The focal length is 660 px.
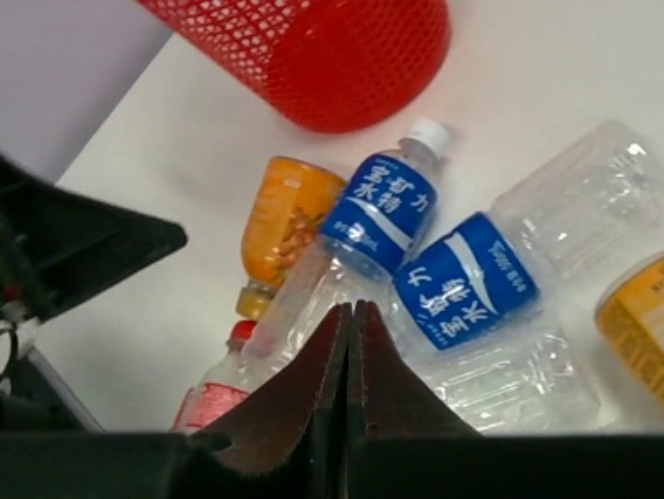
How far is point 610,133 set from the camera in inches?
16.53

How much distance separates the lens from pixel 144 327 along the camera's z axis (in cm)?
56.1

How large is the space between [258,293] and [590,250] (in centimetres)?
22.7

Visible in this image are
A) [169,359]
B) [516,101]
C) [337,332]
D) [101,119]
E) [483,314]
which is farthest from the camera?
[101,119]

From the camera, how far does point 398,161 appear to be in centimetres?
42.9

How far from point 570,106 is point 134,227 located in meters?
0.304

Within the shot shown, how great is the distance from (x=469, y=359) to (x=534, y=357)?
0.038 metres

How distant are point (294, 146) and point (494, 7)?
0.206 meters

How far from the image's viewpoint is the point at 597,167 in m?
0.411

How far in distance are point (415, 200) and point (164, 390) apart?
0.818 ft

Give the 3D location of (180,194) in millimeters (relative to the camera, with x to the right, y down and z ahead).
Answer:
(-141, -52, 624)

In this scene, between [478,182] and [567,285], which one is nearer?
[567,285]

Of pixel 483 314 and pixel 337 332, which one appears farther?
pixel 483 314

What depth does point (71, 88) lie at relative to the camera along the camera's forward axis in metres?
0.758

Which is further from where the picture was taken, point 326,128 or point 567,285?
point 326,128

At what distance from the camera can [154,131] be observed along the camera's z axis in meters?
0.696

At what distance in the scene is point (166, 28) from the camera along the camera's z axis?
2.633 ft

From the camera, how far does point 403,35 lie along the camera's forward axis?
0.483 metres

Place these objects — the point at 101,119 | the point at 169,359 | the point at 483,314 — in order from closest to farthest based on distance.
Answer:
the point at 483,314 → the point at 169,359 → the point at 101,119

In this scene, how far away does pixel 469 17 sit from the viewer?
54.1 centimetres

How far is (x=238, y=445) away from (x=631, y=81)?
1.444 feet

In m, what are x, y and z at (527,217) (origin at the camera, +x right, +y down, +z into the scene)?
(0.127, -0.021, 0.417)

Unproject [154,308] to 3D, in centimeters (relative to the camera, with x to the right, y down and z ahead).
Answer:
(-15.0, 4.9, 56.6)
